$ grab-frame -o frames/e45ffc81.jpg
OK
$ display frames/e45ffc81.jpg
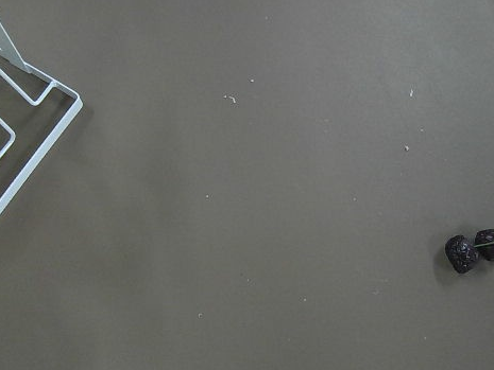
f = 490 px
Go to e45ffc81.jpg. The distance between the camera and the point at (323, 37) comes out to 46.8 cm.
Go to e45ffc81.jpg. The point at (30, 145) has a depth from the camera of 40.4 cm.
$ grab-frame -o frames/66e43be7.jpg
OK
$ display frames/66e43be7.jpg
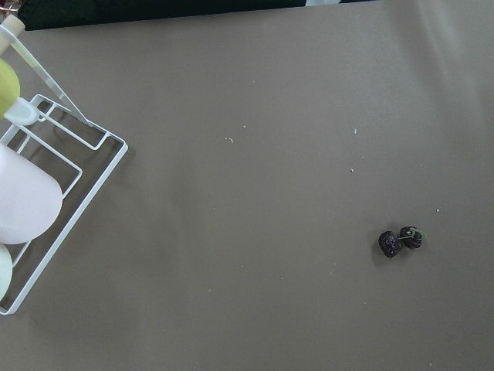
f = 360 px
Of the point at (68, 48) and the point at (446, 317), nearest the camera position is the point at (446, 317).
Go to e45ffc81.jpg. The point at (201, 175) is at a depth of 41.4 cm.
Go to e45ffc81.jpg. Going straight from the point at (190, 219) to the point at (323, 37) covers 21.4 cm.
